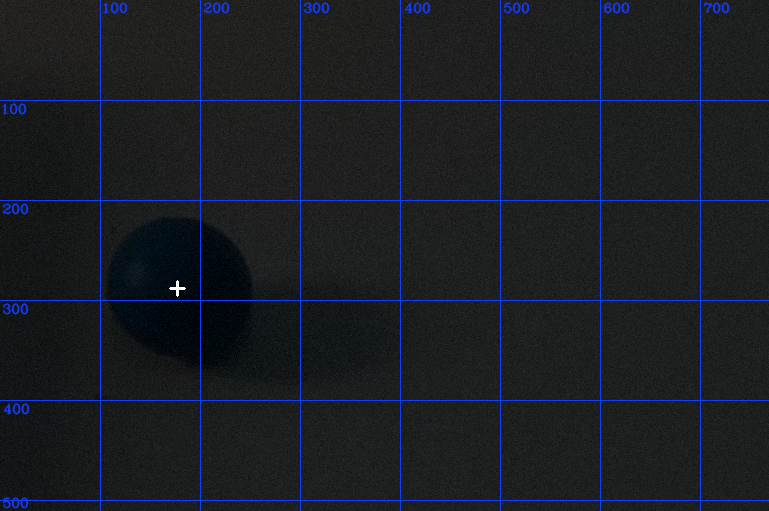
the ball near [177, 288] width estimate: 4.2 centimetres
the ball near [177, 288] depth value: 49.1 centimetres
